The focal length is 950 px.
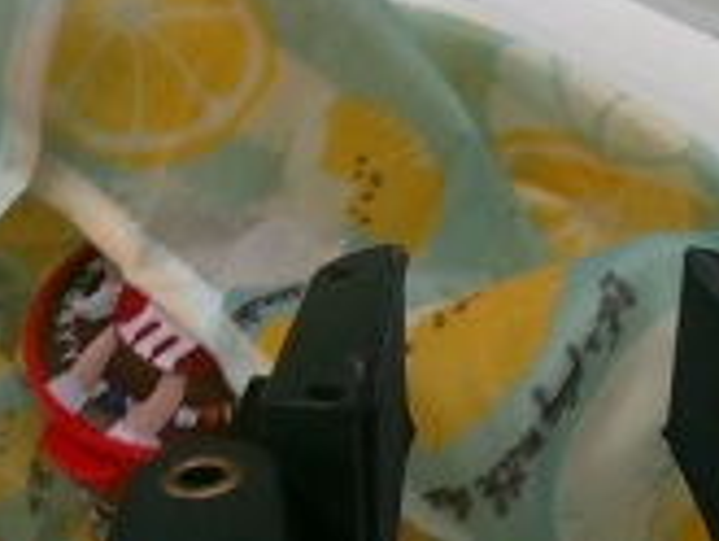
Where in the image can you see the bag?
[520,346]

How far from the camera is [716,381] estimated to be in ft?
0.28

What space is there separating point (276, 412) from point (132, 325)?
0.339 feet

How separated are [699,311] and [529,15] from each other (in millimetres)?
318

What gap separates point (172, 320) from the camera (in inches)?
6.60

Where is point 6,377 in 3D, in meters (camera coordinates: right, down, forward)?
(-0.080, 0.025, 0.226)

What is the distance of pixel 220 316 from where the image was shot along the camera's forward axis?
16.5 cm

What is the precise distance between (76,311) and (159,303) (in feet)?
0.06

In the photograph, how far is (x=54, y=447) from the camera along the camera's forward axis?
16.0 centimetres

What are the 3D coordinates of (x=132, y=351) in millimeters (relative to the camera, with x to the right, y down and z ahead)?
(-38, 14, 167)

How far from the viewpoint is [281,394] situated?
0.07m

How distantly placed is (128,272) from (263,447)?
4.06 inches

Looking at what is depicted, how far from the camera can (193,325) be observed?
6.49 inches

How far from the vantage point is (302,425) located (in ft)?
0.24

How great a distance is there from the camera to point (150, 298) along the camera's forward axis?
170 millimetres
